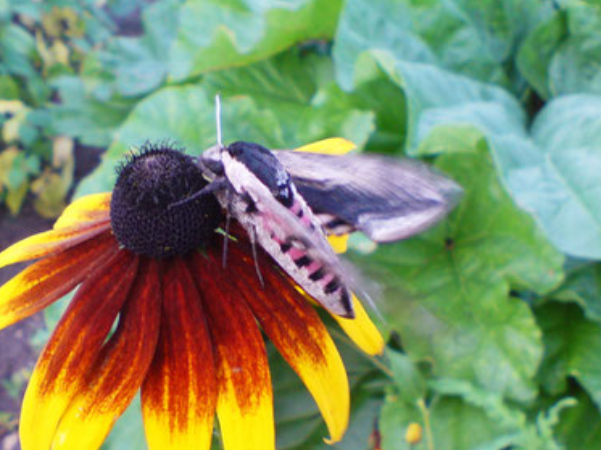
(1) Is the width of the flower center disc near (160, 207) above 5 cm? (yes/no)
Solution: No
